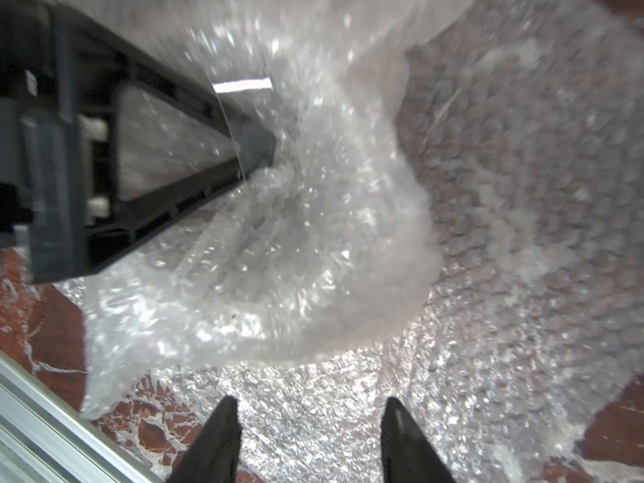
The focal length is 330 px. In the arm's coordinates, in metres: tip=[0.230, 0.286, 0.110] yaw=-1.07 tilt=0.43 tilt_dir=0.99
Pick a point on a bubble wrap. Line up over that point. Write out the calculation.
Bubble wrap: at (597, 166)
Going straight down, the gripper lands at: (344, 301)
Error right in the image ~ 0.124 m
Error up in the image ~ 0.073 m
Image right, in the arm's axes = (cos(yaw), sin(yaw)) = (cos(-1.07), sin(-1.07)) = (0.480, -0.877)
Image up, in the arm's axes = (-sin(yaw), cos(yaw)) = (0.877, 0.480)
Move = error right * image right + error up * image up = 0.124 * (0.480, -0.877) + 0.073 * (0.877, 0.480) = (0.124, -0.074) m
Target = tip + move = (0.230, 0.286) + (0.124, -0.074) = (0.354, 0.212) m
Length of the move = sqrt(0.124**2 + (-0.074)**2) = 0.144 m
Lined up to begin with (within 0.02 m)? 0.144 >= 0.02, so no
